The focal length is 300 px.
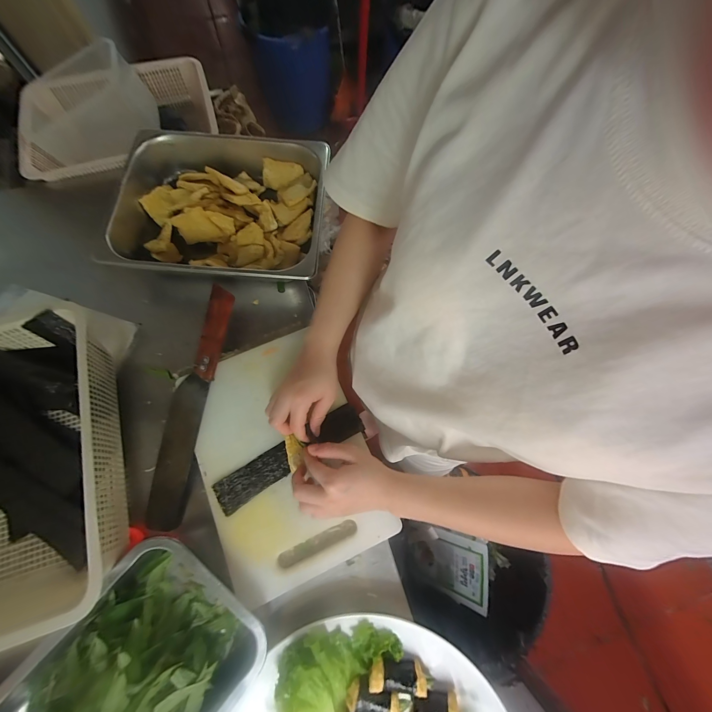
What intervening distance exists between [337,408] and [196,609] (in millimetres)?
289

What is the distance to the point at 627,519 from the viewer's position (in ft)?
0.754

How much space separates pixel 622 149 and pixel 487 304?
3.87 inches

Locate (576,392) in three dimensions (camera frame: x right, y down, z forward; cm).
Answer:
(13.2, 2.2, 18.1)

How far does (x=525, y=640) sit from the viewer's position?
0.688 meters

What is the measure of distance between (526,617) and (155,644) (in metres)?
0.820

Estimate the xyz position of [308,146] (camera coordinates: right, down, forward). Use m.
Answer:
(-0.078, -0.348, 0.503)

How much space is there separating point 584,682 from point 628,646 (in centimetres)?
23.4

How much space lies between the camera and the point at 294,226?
0.495m

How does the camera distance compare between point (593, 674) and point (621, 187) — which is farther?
point (593, 674)

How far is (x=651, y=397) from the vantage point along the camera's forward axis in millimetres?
162

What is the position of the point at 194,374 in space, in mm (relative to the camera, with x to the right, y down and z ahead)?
(-225, 26, 423)

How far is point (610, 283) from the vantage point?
0.159 m

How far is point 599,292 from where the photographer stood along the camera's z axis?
165mm

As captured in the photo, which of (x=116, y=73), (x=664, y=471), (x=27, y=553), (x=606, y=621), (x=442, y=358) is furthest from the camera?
(x=606, y=621)

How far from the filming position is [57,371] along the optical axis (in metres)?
0.403

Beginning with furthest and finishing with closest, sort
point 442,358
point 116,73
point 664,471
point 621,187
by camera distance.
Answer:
point 116,73, point 442,358, point 664,471, point 621,187

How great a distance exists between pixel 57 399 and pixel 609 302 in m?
0.604

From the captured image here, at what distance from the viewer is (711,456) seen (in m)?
0.156

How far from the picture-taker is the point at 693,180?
0.413 ft

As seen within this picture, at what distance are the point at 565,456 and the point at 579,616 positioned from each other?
1354 mm

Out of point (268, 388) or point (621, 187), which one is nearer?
point (621, 187)
